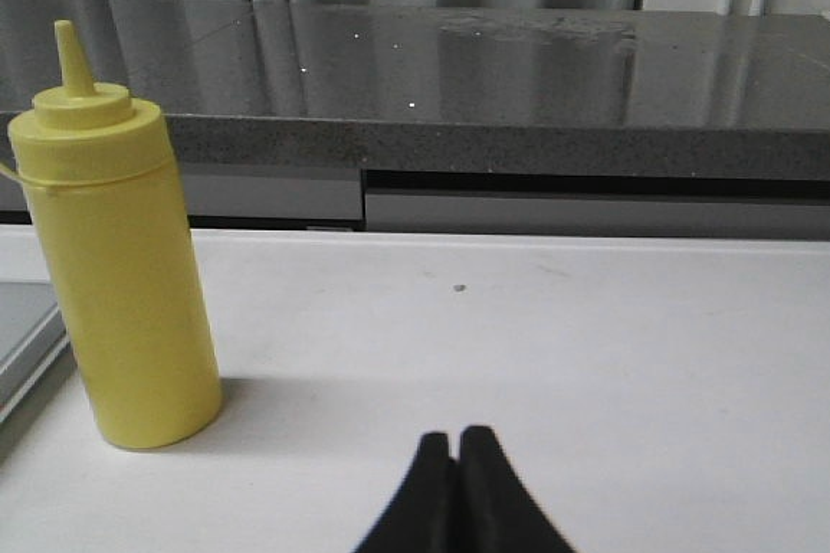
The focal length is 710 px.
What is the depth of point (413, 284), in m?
0.51
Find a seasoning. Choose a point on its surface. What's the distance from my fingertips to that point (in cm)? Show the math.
Where the fingertips would meet: pixel (473, 484), depth ≈ 11.7 cm
Seasoning: pixel (115, 249), depth ≈ 30.4 cm
Ahead = object depth - fingertip depth = 30.4 - 11.7 = 18.7 cm
Right of the fingertips ≈ -14.8 cm
Down from the fingertips ≈ -4.9 cm
Distance = √(ahead² + right² + down²) = √(18.7² + (-14.8)² + (-4.9)²) = 24.3 cm
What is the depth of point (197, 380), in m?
0.36
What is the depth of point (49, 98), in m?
0.30
